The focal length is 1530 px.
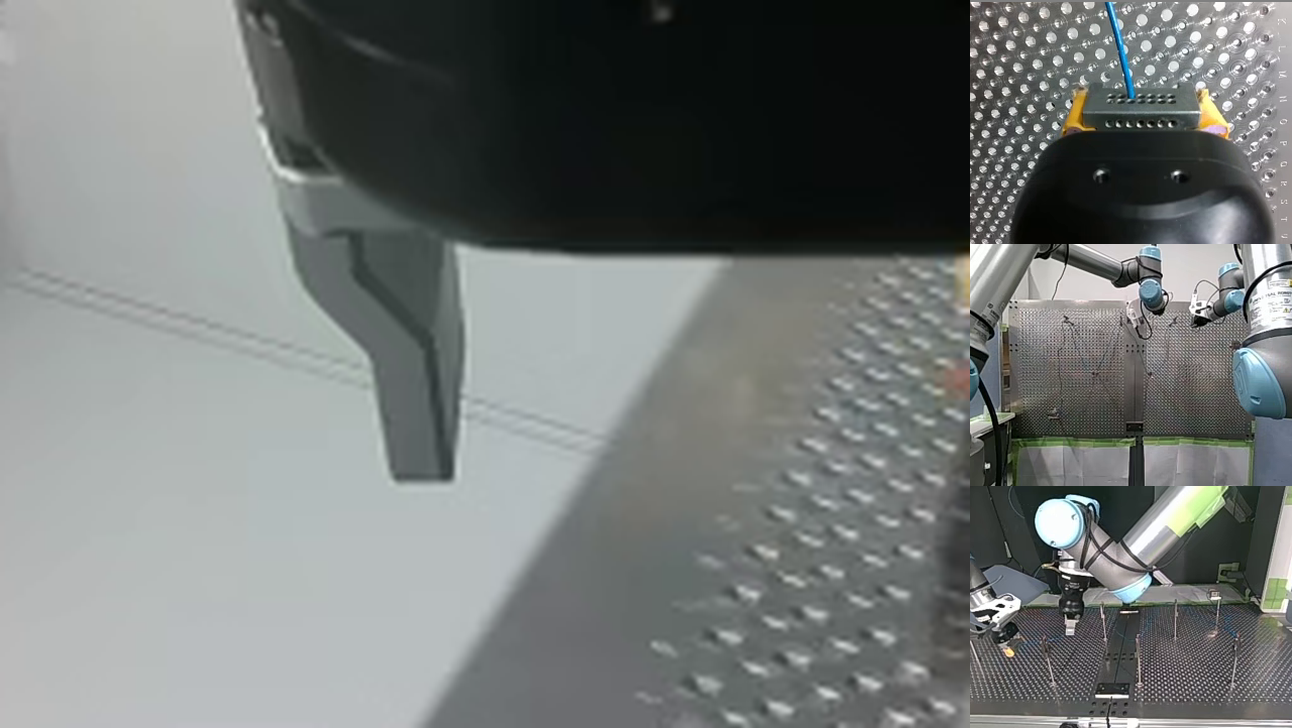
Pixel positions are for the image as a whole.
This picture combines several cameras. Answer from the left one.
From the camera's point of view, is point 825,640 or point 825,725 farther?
point 825,640

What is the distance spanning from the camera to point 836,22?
8.1cm

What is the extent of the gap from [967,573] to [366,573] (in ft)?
4.051

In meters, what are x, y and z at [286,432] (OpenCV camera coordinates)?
(-0.210, 0.072, 1.649)

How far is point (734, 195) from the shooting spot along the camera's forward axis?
3.52 inches

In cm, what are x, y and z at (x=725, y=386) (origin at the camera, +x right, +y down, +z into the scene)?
(8.4, 0.8, 53.1)

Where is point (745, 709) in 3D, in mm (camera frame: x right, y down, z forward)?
(69, 92, 406)

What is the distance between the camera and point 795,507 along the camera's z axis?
0.476 m

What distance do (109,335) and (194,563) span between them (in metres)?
0.406

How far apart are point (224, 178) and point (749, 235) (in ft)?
5.198

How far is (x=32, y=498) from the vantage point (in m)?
1.551

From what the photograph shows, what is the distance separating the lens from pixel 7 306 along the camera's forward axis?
6.006ft

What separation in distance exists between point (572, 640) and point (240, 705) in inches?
37.94

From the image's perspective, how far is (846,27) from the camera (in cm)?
8.1

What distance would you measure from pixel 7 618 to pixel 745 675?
44.23 inches

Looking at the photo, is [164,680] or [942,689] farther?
[164,680]

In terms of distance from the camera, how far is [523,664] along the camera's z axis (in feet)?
1.373

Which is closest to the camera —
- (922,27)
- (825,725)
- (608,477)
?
(922,27)

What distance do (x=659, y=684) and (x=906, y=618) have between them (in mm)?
79

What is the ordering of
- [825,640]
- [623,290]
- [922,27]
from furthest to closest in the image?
1. [623,290]
2. [825,640]
3. [922,27]

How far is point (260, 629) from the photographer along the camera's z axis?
1411 millimetres

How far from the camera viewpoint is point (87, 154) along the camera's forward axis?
1.699m

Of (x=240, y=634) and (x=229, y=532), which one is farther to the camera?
(x=229, y=532)
